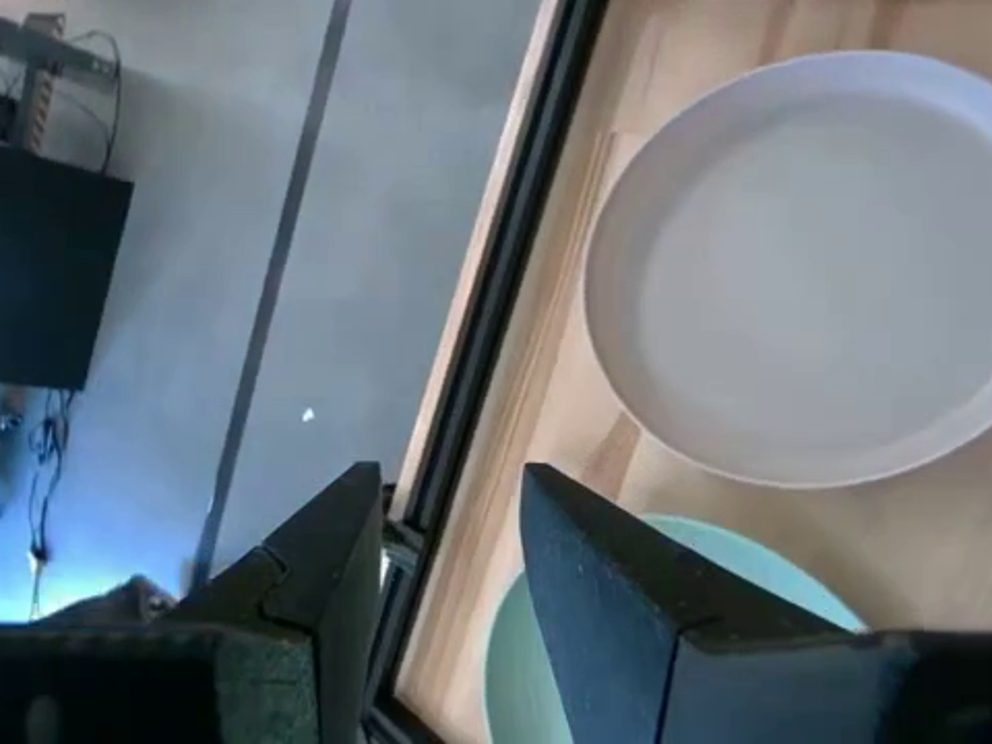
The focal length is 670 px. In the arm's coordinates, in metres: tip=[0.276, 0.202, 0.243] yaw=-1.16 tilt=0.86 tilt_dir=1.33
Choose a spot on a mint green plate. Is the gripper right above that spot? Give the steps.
Mint green plate: at (525, 714)
Spot straight below the gripper: (805, 477)
Error right in the picture ≈ -0.142 m
Error up in the picture ≈ -0.128 m
Picture right, in the arm's axes = (cos(yaw), sin(yaw)) = (cos(-1.16), sin(-1.16)) = (0.399, -0.917)
Picture up, in the arm's axes = (-sin(yaw), cos(yaw)) = (0.917, 0.399)
Move = error right * picture right + error up * picture up = -0.142 * (0.399, -0.917) + (-0.128) * (0.917, 0.399) = (-0.174, 0.079) m
New position = tip + move = (0.276, 0.202) + (-0.174, 0.079) = (0.102, 0.281) m
Length of the move = sqrt((-0.174)^2 + 0.079^2) = 0.191 m
Lined up (within 0.02 m)? 0.191 >= 0.02, so no
